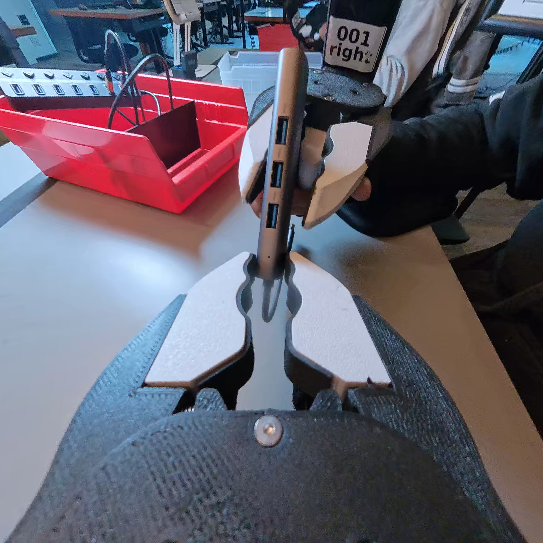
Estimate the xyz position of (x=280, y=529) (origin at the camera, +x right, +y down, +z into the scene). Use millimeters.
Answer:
(1, 42, 38)

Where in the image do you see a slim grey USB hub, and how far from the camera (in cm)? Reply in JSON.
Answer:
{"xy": [276, 163], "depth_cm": 11.4}

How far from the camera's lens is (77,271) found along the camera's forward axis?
0.834ft

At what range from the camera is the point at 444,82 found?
71.3 cm

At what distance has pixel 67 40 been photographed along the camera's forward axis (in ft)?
13.240

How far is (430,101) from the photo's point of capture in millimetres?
768

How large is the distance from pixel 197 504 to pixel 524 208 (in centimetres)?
229.6

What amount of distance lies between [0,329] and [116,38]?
1.202ft

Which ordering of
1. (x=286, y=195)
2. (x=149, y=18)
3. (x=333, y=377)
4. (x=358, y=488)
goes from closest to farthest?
1. (x=358, y=488)
2. (x=333, y=377)
3. (x=286, y=195)
4. (x=149, y=18)

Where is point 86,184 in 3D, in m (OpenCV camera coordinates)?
(-0.279, -0.131, 0.346)

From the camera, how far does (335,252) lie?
278 millimetres

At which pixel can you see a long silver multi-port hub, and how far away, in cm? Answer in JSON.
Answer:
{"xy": [53, 87], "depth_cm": 32.5}

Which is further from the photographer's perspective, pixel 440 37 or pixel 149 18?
pixel 149 18

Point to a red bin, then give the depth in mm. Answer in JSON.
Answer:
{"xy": [113, 163], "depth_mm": 279}

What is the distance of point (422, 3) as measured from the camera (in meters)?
0.616

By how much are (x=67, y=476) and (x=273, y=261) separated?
0.101 meters

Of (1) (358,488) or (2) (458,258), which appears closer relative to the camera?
(1) (358,488)

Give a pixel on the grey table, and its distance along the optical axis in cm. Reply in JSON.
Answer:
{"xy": [83, 264], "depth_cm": 26.1}

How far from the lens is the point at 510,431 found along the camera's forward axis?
16.7 cm

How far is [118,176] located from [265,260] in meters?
0.283

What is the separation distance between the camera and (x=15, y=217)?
0.311 meters
